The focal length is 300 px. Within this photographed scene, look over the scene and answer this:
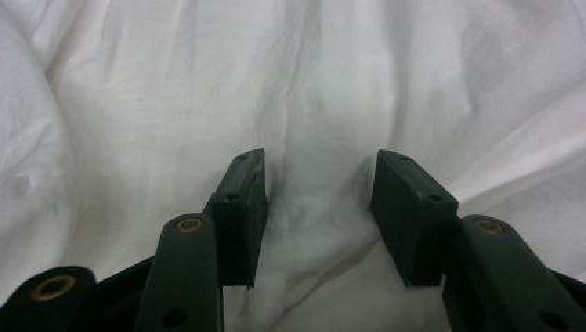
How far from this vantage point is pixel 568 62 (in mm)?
132

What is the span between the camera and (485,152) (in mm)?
123

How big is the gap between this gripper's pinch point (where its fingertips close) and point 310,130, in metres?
0.030

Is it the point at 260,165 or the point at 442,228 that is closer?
the point at 442,228

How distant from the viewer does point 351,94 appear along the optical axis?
0.136 m

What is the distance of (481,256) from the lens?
0.062m

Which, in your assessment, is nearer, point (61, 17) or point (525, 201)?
point (525, 201)

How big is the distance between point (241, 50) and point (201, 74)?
24 mm

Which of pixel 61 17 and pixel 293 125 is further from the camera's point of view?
pixel 61 17

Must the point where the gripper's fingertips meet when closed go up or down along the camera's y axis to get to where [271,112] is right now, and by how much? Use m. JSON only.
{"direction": "up", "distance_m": 0.033}

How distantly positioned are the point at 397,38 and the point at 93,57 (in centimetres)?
15.9

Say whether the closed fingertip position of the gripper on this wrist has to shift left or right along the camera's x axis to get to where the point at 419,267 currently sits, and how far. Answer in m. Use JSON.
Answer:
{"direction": "right", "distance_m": 0.024}

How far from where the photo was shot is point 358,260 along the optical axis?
0.115 meters

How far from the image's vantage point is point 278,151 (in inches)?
5.31

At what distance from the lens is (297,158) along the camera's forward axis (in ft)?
0.431

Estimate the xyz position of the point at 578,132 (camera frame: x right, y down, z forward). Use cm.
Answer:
(11.2, -1.3, 11.7)

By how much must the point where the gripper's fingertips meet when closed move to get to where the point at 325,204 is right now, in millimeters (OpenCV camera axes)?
(4, 8, 10)

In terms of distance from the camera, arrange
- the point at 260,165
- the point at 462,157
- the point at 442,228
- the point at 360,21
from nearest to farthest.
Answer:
1. the point at 442,228
2. the point at 260,165
3. the point at 462,157
4. the point at 360,21

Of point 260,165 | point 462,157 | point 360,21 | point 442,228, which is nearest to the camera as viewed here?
point 442,228

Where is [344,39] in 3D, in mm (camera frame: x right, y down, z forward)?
(26, -63, 149)

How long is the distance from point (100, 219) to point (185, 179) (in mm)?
42

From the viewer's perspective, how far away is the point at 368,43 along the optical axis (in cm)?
14.6

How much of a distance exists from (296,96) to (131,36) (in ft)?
0.325

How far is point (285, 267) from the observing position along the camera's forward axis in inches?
4.27

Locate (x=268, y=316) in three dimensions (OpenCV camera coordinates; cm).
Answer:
(-0.8, 5.2, 10.4)

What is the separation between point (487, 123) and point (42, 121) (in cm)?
20.4

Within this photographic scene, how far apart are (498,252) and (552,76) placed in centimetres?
11.3
